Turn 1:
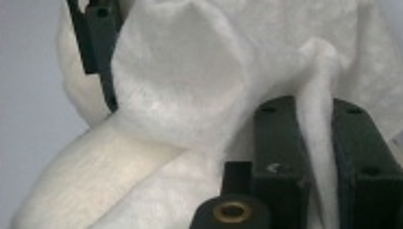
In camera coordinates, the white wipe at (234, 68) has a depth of 0.103 meters.
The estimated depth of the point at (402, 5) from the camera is 0.289 meters.
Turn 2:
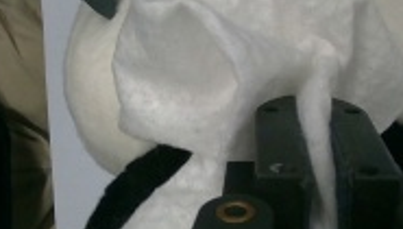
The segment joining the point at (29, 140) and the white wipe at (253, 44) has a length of 0.307 meters.
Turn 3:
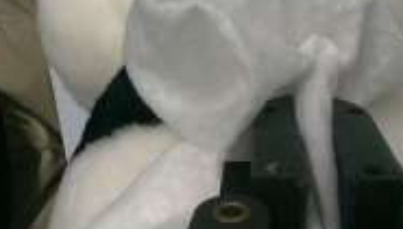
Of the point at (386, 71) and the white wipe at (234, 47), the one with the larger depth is the point at (386, 71).
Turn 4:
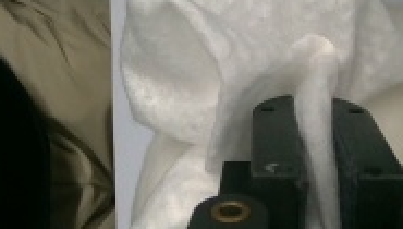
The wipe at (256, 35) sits 0.115 meters from the camera.
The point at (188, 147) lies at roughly 0.123 meters from the camera.
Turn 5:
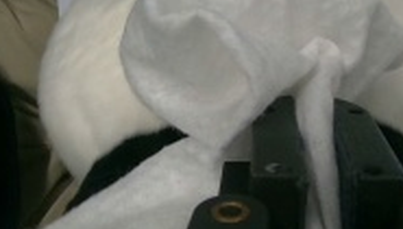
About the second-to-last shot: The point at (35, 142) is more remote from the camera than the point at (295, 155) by 0.257 meters.
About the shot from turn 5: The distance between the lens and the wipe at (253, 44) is 0.104 meters.
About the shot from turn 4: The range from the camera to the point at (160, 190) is 0.109 meters.
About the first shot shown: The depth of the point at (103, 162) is 0.120 meters.
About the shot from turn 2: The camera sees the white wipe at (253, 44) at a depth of 0.106 meters.
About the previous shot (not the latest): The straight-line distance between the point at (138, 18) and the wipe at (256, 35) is 0.028 meters.
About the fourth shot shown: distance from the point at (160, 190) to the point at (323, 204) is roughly 0.039 meters
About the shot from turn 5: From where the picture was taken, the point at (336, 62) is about 0.114 meters away.
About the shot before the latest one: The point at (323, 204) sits 0.085 meters from the camera.
